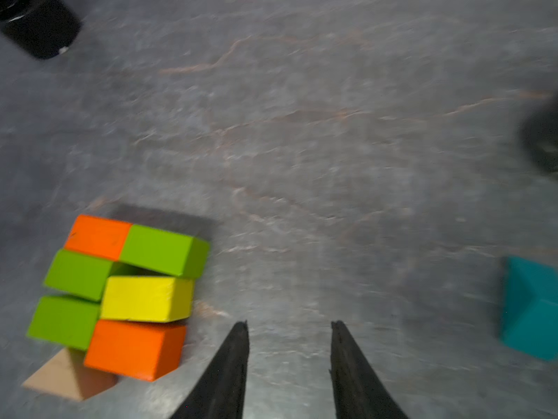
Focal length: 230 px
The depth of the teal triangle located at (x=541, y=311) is 137 mm.
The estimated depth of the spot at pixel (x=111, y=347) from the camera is 178 mm.
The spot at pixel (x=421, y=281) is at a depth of 174 mm.
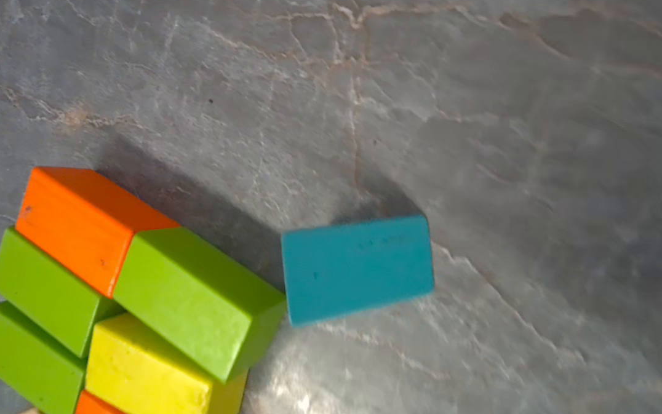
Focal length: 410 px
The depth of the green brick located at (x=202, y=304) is 157 mm.
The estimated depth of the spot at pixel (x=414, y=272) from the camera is 153 mm.
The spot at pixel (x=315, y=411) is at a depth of 175 mm.
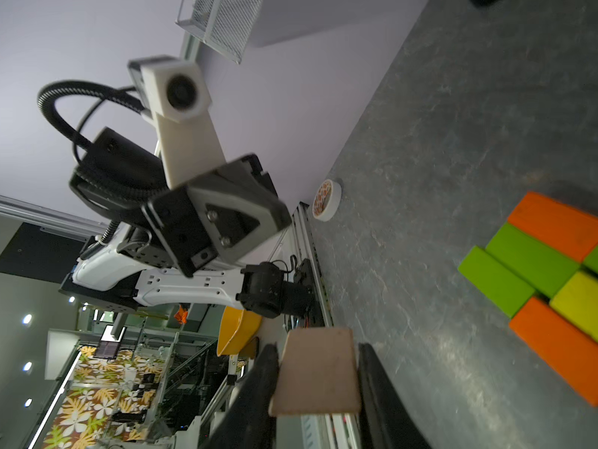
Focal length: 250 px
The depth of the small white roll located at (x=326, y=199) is 588 mm.
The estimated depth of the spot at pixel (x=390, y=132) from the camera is 453 mm.
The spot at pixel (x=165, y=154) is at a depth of 173 mm.
